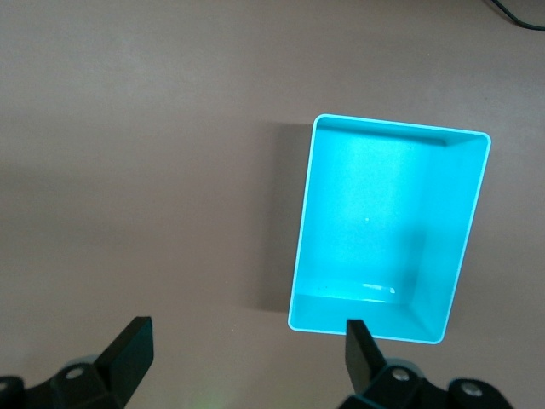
distance from camera to the surface at (133, 116) (cm): 54
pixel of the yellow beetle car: yellow beetle car not visible
the surface at (275, 155) distance from viewpoint (cm): 55
direct distance the surface at (348, 200)–the bin located at (387, 230) (cm): 9
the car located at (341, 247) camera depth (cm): not found
